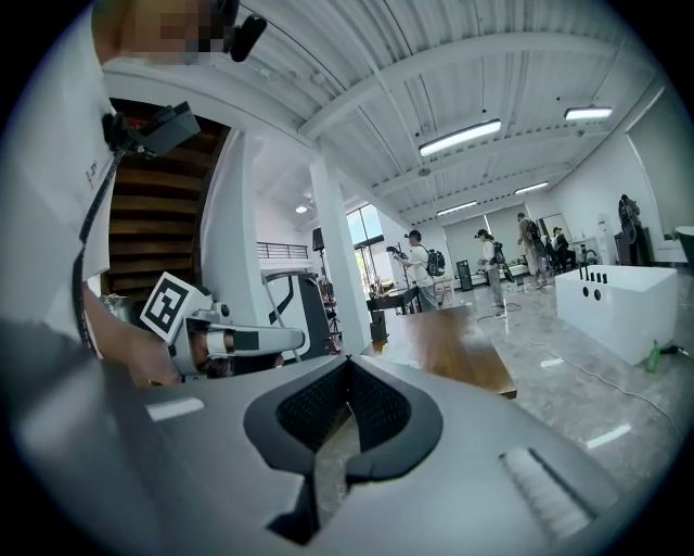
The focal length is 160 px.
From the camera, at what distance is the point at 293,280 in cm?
154.1

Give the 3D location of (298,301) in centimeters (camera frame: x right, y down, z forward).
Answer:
(-47.9, 24.6, 152.5)

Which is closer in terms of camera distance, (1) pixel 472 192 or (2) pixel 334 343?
(2) pixel 334 343

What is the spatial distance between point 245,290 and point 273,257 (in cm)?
670.3

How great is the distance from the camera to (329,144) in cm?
174.9

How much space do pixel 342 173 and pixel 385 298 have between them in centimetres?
174.1

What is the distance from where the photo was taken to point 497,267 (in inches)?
95.23

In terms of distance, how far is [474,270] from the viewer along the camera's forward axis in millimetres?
4351

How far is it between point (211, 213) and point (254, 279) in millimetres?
1375

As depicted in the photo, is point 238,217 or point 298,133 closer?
point 238,217

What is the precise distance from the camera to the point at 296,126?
1327 mm

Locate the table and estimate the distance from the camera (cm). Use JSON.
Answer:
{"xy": [460, 346], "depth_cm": 55.8}

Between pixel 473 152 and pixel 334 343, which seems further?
pixel 473 152

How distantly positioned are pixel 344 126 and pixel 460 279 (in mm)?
5096

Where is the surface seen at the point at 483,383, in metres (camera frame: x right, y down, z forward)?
(0.369, 0.297, 0.324)

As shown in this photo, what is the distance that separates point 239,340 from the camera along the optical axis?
141mm

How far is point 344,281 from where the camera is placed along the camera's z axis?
5.113ft

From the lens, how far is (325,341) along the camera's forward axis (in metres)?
1.59
